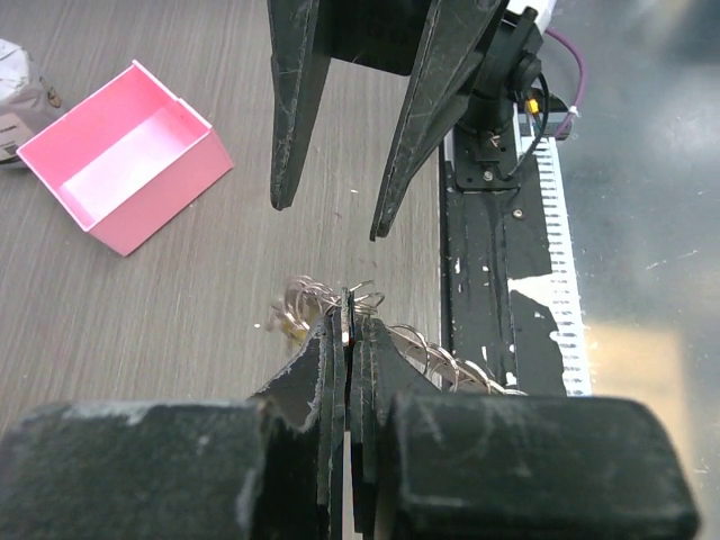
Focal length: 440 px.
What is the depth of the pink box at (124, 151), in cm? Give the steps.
Actual size ≈ 16.7 cm
Edges: (82, 101), (176, 213)
Apparent size = √((176 − 82)² + (213 − 101)²) = 146 px
Distance from the camera = focal length × actual size / apparent size = 440 × 16.7 / 146 = 50.3 cm
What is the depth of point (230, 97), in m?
0.576
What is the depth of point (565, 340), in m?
0.427
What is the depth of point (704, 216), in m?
0.460
